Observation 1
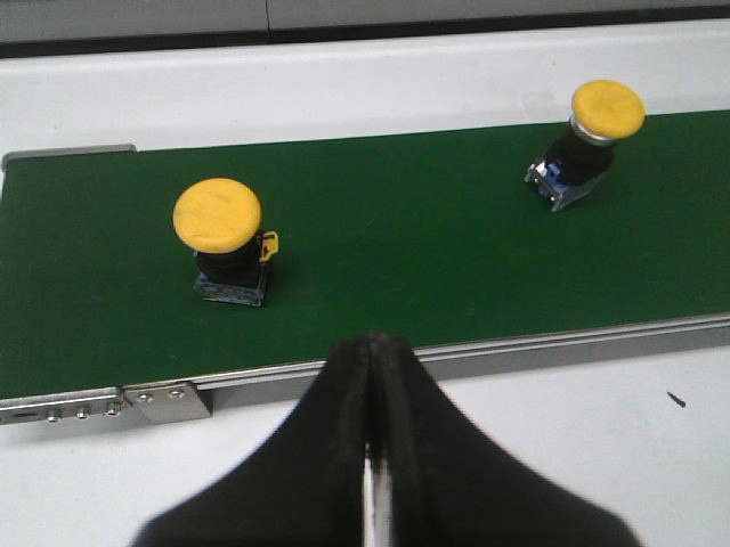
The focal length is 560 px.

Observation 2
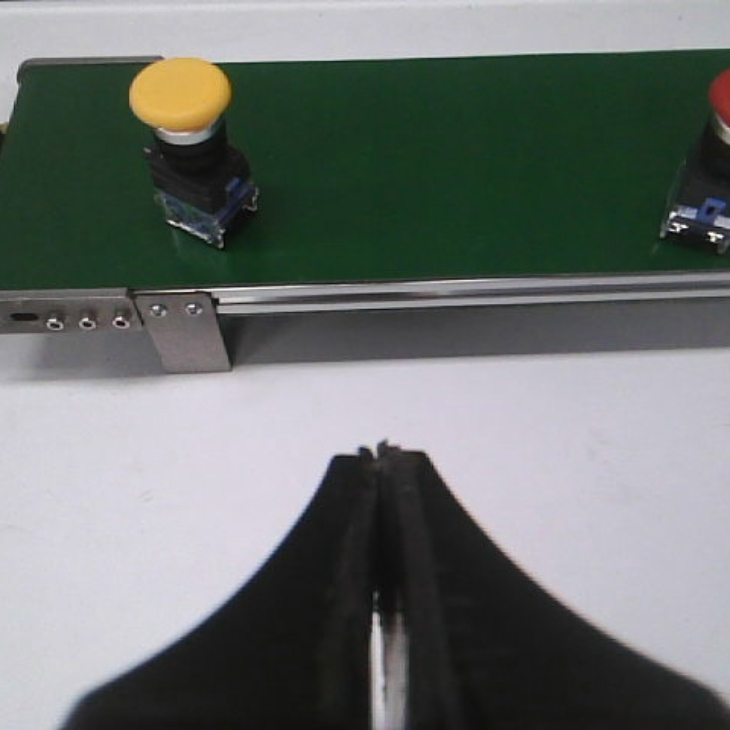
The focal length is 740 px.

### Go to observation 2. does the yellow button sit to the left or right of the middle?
Left

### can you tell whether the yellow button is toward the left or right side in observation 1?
Left

